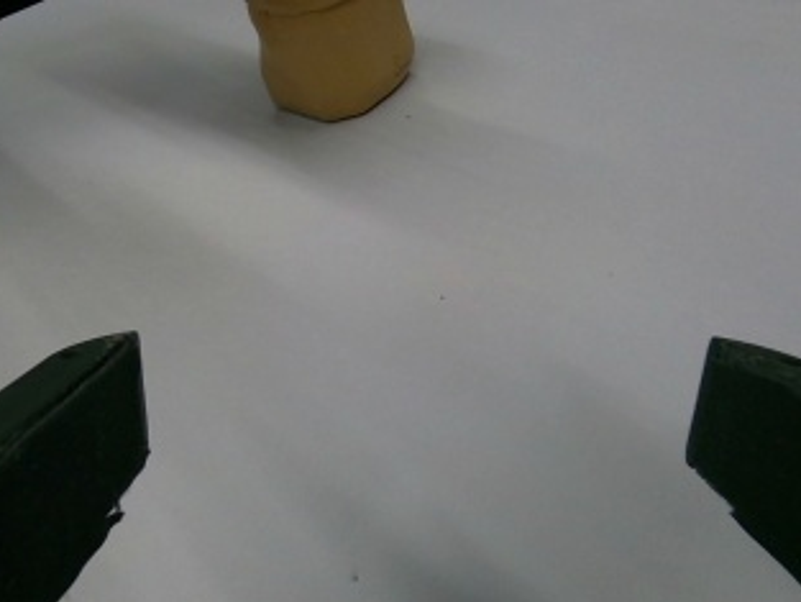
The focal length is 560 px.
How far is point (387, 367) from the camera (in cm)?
18.8
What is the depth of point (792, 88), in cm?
25.4
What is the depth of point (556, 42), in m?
0.32
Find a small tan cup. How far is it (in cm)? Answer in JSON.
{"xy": [336, 44], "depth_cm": 26.3}
